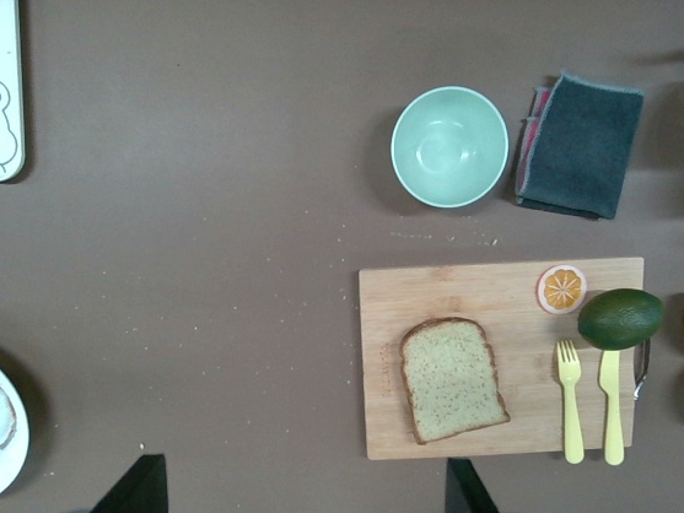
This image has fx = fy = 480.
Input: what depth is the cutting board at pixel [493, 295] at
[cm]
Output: 55.2 cm
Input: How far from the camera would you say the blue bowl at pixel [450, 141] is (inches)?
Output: 20.5 in
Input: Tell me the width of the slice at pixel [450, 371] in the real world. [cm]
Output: 10.5 cm
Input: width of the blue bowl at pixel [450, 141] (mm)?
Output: 119 mm
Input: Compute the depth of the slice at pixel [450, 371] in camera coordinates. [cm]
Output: 55.2 cm
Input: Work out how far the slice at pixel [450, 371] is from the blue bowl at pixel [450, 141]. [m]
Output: 0.259 m
